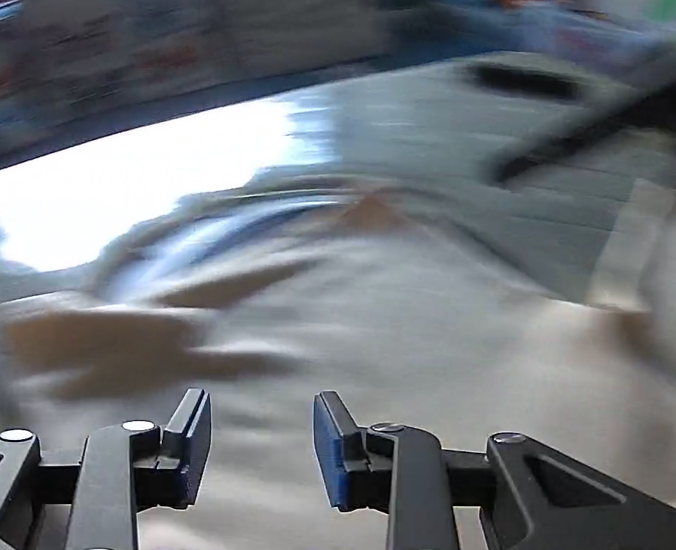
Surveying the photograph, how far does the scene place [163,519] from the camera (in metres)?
0.195

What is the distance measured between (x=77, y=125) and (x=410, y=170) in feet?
4.359

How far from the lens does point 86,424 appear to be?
0.234 meters

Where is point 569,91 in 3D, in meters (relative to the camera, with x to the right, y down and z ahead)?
(0.300, -0.228, 0.643)

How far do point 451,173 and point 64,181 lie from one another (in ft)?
1.098

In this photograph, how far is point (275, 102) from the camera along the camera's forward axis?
23.46 inches

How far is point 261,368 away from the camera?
0.277 m

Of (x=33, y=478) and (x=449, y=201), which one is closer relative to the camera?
(x=33, y=478)

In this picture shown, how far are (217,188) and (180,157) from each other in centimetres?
7.4

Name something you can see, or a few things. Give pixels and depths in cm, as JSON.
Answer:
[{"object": "cream garment", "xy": [334, 312], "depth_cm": 31.4}]

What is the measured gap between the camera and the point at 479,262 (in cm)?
35.4

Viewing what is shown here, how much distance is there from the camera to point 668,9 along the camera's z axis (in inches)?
52.07

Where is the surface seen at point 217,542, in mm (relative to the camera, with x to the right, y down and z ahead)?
(-43, 102, 192)

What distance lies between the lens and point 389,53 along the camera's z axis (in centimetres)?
194.0

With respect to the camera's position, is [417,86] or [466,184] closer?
[466,184]

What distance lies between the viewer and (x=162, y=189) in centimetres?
43.3

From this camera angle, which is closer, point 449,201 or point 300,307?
point 300,307

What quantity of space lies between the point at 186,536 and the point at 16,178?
0.409 metres
